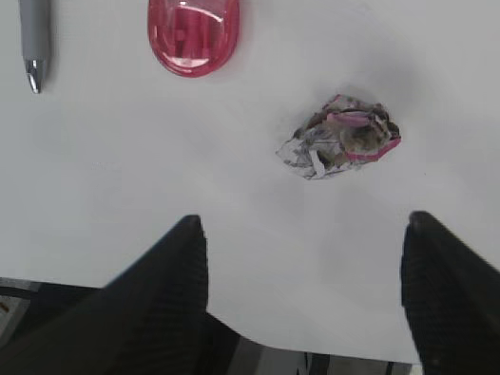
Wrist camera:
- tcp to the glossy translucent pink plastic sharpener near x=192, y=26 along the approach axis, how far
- 9.9 cm.
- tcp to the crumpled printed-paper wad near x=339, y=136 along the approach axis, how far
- 7.9 cm.
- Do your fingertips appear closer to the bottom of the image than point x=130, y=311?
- Nope.
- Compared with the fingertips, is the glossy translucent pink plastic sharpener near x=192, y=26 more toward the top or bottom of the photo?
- Top.
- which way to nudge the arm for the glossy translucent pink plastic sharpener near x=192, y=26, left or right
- Left.
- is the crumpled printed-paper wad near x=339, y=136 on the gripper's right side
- Yep.
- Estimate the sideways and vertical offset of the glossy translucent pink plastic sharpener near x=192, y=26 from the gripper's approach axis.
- 4.4 cm left / 3.1 cm up.
